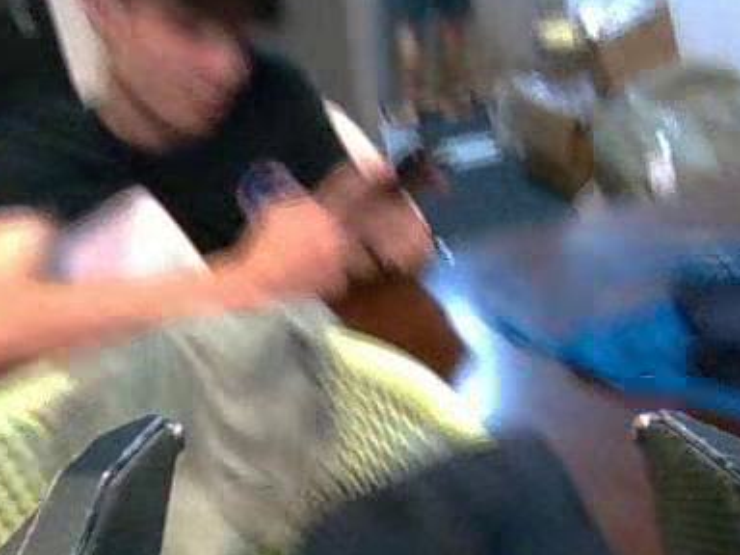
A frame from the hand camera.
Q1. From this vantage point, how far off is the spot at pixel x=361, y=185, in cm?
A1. Approximately 68.2cm.

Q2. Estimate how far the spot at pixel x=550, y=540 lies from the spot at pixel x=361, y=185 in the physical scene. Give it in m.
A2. Approximately 0.462m.

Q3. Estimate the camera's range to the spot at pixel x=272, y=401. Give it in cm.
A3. Approximately 43.6cm.

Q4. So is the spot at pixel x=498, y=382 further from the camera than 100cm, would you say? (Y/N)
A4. N.

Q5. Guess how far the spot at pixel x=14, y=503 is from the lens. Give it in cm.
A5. Approximately 41.7cm.

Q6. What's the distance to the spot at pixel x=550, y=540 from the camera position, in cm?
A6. Approximately 25.6cm.

